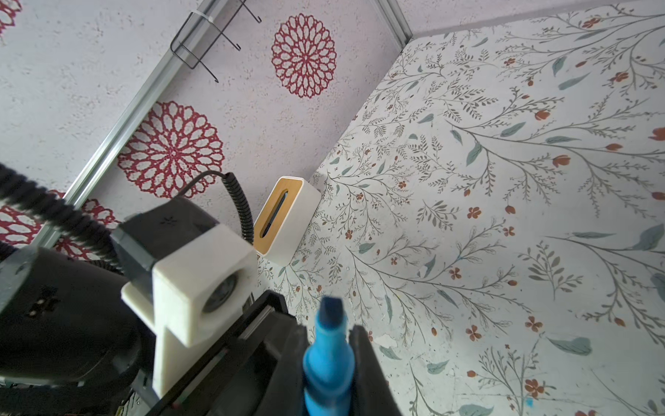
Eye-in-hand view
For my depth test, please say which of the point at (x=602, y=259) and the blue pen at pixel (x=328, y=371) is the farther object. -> the point at (x=602, y=259)
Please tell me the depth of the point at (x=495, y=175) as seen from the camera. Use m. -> around 0.331 metres
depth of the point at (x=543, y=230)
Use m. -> around 0.271 metres
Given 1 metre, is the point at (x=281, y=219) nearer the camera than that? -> yes
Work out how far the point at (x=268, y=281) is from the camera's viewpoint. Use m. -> around 0.560 metres
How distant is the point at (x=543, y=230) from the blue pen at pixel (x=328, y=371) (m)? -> around 0.307 metres
